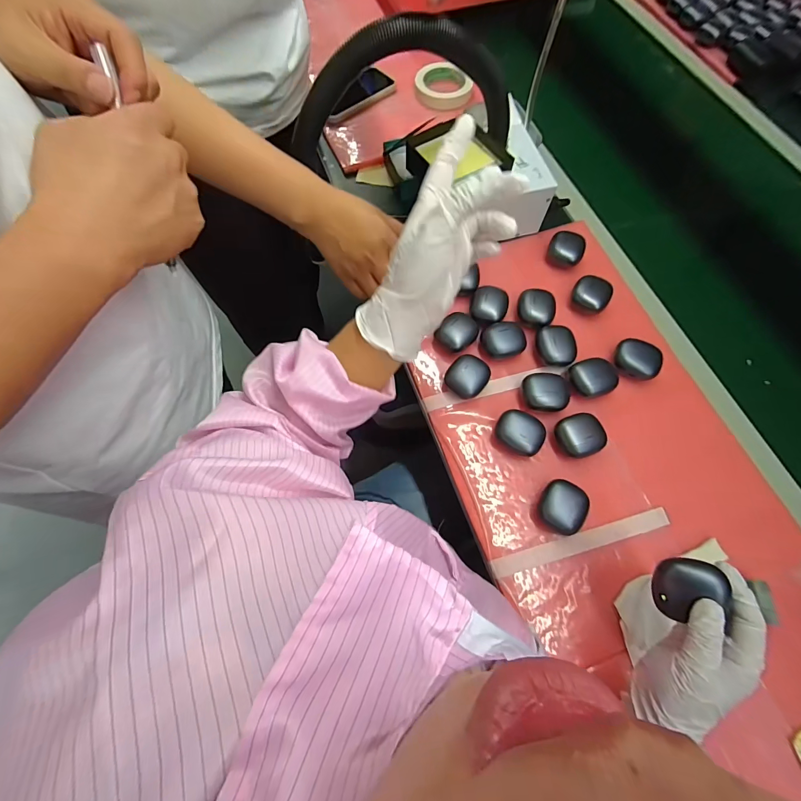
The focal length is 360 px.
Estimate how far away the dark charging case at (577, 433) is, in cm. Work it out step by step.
Edge pixels: (554, 435), (607, 435)
Actual size ≈ 6.4 cm
Size in pixels = 607 - 554 = 53 px
Distance = focal length · actual size / size in pixels = 360 · 6.4 / 53 = 43.5 cm
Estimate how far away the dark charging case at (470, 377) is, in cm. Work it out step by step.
Edge pixels: (481, 359), (453, 393)
Actual size ≈ 5.8 cm
Size in pixels = √((481 - 453)² + (393 - 359)²) = 44 px
Distance = focal length · actual size / size in pixels = 360 · 5.8 / 44 = 47.5 cm
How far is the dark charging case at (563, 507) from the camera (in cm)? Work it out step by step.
Edge pixels: (575, 484), (551, 531)
Actual size ≈ 5.9 cm
Size in pixels = √((575 - 551)² + (531 - 484)²) = 53 px
Distance = focal length · actual size / size in pixels = 360 · 5.9 / 53 = 40.1 cm
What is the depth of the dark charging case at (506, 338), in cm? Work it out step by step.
Edge pixels: (479, 340), (526, 340)
Actual size ≈ 6.4 cm
Size in pixels = 526 - 479 = 47 px
Distance = focal length · actual size / size in pixels = 360 · 6.4 / 47 = 49.0 cm
